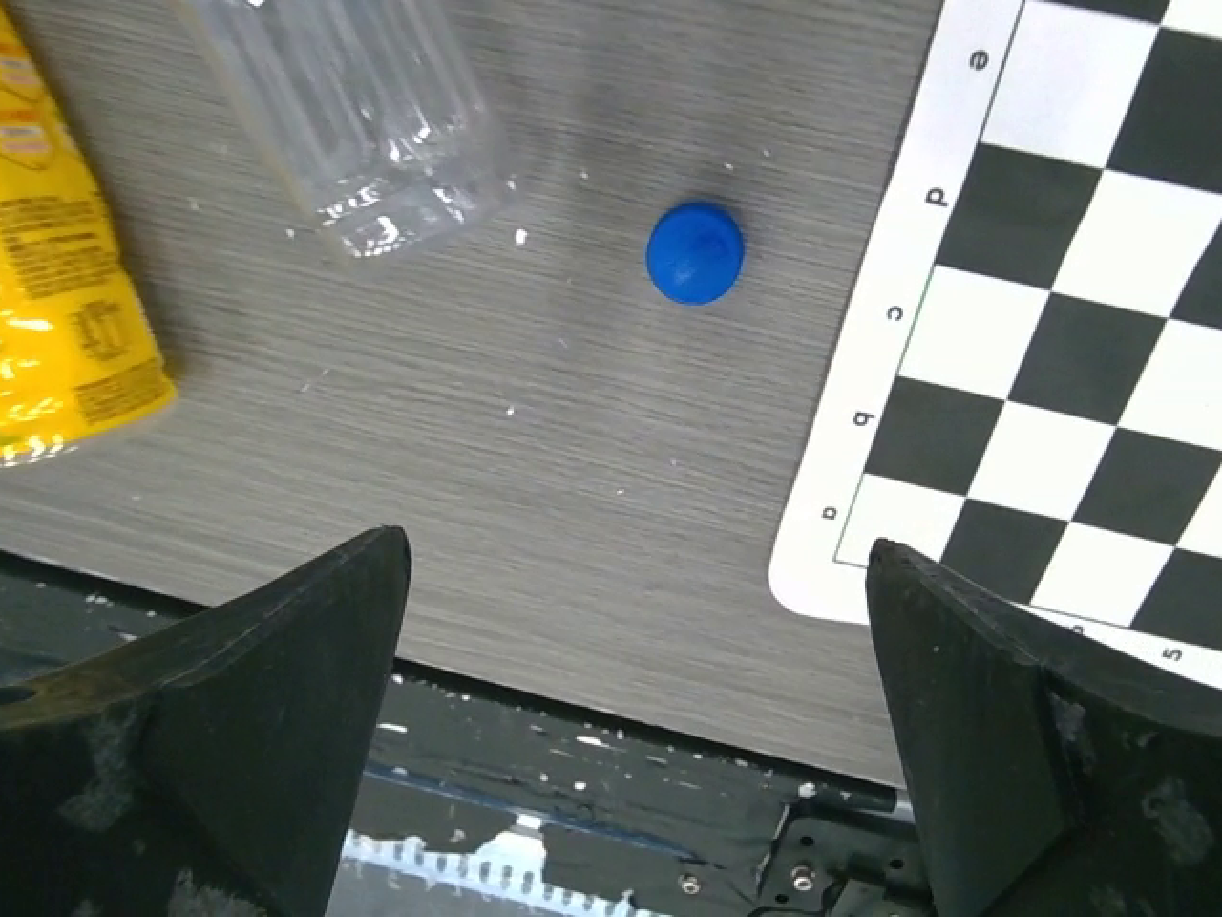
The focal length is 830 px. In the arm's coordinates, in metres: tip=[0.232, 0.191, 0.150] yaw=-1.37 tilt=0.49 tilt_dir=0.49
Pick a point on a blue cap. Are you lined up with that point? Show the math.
Blue cap: at (695, 253)
Going straight down, the gripper lands at: (702, 345)
Error right in the picture ≈ -0.002 m
Error up in the picture ≈ 0.033 m
Picture right, in the arm's axes = (cos(yaw), sin(yaw)) = (cos(-1.37), sin(-1.37)) = (0.199, -0.980)
Picture up, in the arm's axes = (-sin(yaw), cos(yaw)) = (0.980, 0.199)
Move = error right × picture right + error up × picture up = -0.002 × (0.199, -0.980) + 0.033 × (0.980, 0.199) = (0.032, 0.009) m
New position = tip + move = (0.232, 0.191) + (0.032, 0.009) = (0.264, 0.200) m
Length of the move = √(0.032² + 0.009²) = 0.033 m
Lined up (within 0.02 m)? 0.033 ≥ 0.02, so no
